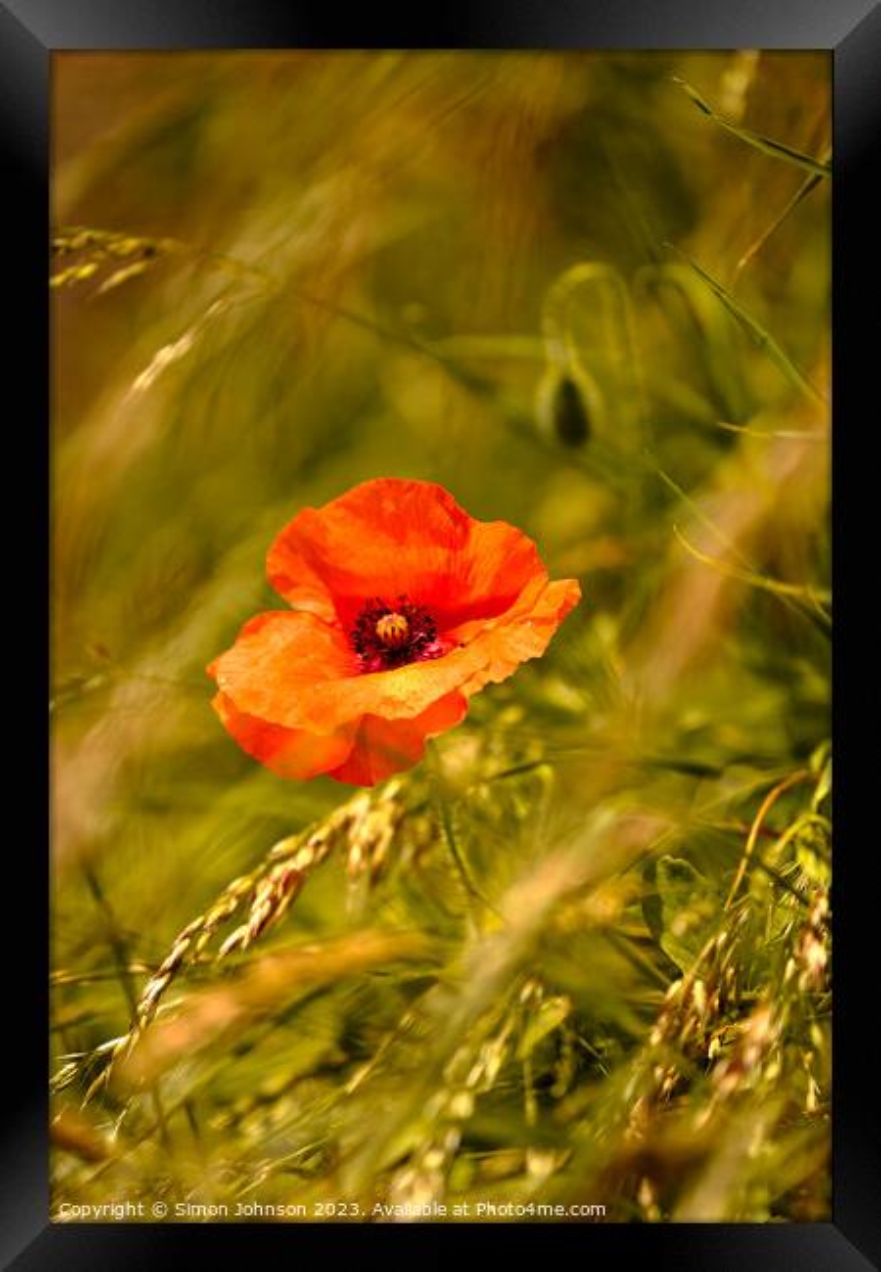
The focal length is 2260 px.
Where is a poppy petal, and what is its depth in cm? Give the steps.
Location: (400, 554)
Opposite edges: (271, 550), (541, 562)
Apparent size = √((541 - 271)² + (562 - 550)²) = 270 px
Physical size ≈ 5.1 cm
Distance = focal length × physical size / apparent size = 2260 × 5.1 / 270 = 42.7 cm
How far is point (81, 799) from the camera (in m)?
0.432
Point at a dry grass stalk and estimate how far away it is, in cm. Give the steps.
Location: (265, 905)
Opposite edges: (53, 1085), (398, 783)
Apparent size = √((398 - 53)² + (1085 - 783)²) = 459 px
Physical size ≈ 8.5 cm
Distance = focal length × physical size / apparent size = 2260 × 8.5 / 459 = 41.9 cm
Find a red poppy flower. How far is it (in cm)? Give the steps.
Location: (384, 631)
Opposite edges: (235, 736), (517, 533)
Apparent size = √((517 - 235)² + (736 - 533)²) = 347 px
Physical size ≈ 6.6 cm
Distance = focal length × physical size / apparent size = 2260 × 6.6 / 347 = 43.0 cm
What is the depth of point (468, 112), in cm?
43.4
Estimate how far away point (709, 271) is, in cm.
43.4
